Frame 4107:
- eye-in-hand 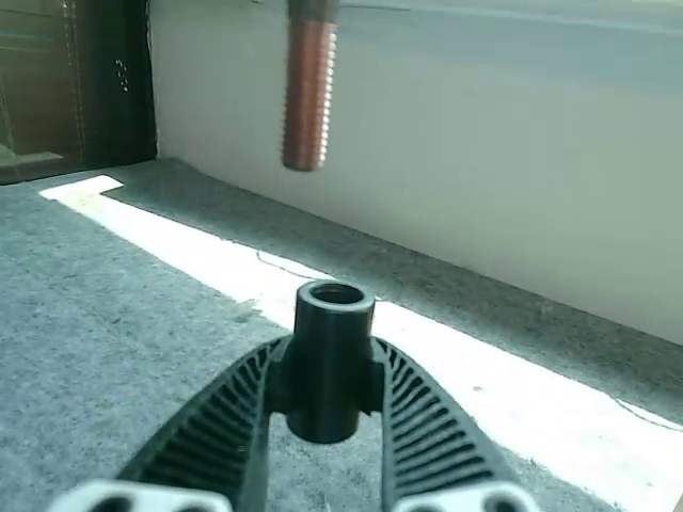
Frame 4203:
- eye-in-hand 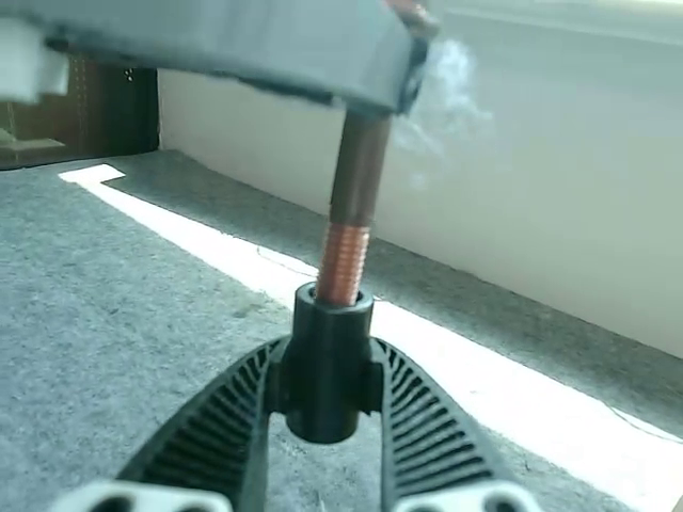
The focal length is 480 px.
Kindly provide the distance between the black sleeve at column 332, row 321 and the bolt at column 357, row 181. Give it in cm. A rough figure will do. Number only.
3
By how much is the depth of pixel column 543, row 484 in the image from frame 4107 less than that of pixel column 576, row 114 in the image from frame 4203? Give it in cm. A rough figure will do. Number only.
14
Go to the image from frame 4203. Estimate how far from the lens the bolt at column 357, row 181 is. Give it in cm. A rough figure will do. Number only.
10
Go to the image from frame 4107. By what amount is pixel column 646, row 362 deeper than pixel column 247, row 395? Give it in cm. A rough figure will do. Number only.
29
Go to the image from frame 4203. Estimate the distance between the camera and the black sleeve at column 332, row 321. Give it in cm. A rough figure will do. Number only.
11
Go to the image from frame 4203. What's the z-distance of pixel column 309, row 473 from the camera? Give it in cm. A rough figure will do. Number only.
27
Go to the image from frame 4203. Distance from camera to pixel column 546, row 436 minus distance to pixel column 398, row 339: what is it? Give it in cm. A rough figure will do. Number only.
-7
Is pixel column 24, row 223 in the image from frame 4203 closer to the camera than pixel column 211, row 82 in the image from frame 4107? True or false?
True.
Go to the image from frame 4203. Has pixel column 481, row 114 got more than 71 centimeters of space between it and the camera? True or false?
False.
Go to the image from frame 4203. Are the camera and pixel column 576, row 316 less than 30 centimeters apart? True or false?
False.
